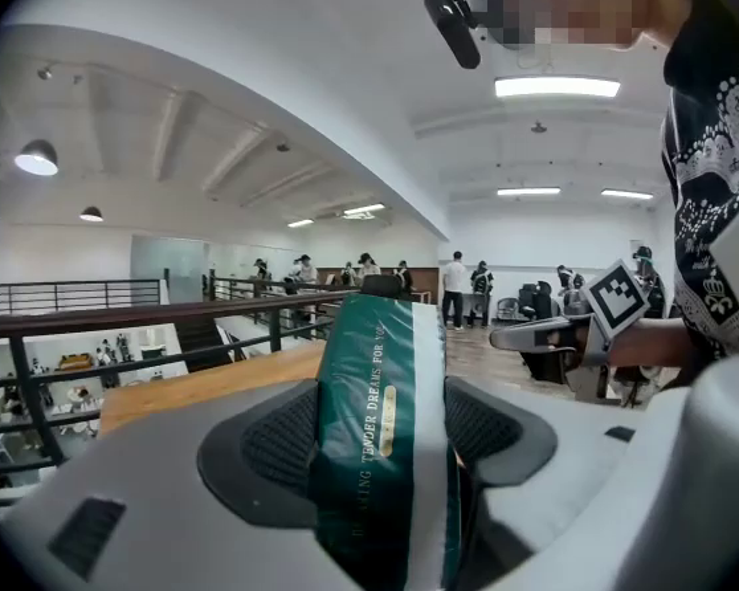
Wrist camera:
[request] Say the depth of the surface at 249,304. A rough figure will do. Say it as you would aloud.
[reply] one hundred one centimetres
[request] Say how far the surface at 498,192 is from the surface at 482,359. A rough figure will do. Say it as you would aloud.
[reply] three hundred twenty-five centimetres
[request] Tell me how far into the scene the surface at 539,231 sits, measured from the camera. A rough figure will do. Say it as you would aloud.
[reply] three hundred eighty-three centimetres
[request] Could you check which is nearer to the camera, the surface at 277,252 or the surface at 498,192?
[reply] the surface at 498,192
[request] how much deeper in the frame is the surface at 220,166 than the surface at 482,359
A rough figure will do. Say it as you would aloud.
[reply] ninety-two centimetres
